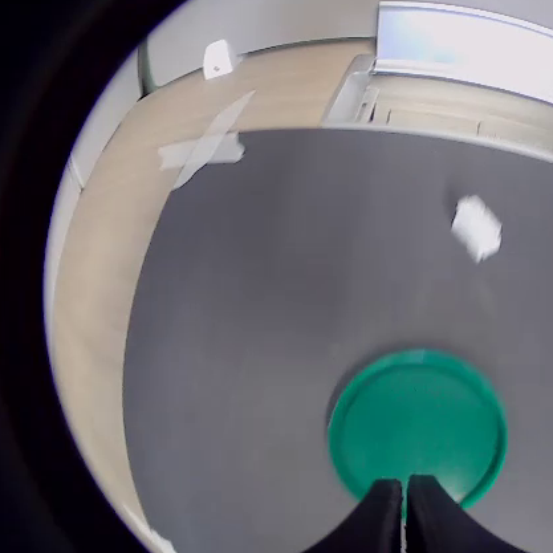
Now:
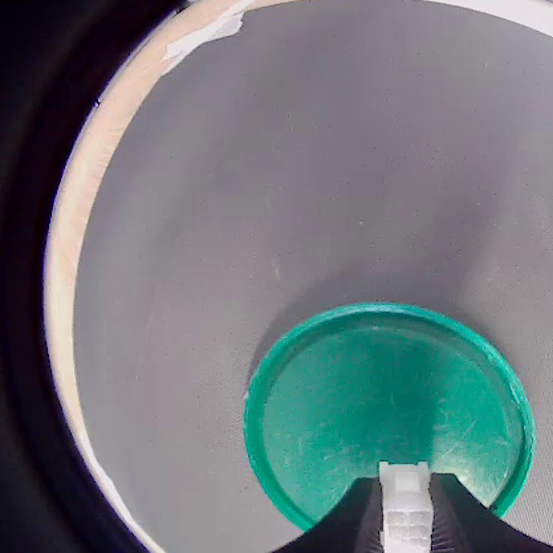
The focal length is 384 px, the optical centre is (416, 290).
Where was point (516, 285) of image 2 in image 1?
[473, 327]
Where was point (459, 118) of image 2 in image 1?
[423, 234]
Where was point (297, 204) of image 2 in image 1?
[337, 303]
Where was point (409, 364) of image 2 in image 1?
[423, 381]
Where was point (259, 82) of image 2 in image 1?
[280, 214]
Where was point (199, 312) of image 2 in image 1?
[279, 377]
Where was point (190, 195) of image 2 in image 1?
[251, 301]
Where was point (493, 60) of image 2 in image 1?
[437, 181]
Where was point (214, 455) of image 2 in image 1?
[300, 474]
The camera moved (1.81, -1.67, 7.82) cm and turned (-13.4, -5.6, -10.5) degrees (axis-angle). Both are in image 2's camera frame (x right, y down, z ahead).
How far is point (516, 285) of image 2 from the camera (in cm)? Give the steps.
Same point in image 1: (473, 327)
Lens distortion: small
With the camera's turn undone = (473, 327) rotated by (13.4, 5.6, 10.5) degrees = (513, 251)
Parallax in y = 251 - 285 = -34 px
Pixels from centre = 251 - 290 = -39 px
Depth = (focal length × move down - pixels from centre × move ahead) / parallax = (384 × (-1.67) - (-39) × 7.82) / (-34) = (-641.28 - (-304.98)) / (-34) = -336.3 / (-34) = 9.9 cm
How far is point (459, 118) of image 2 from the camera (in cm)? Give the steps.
Same point in image 1: (423, 234)
Lens distortion: too large to triangulate
Estimated depth ≈ 11.0 cm
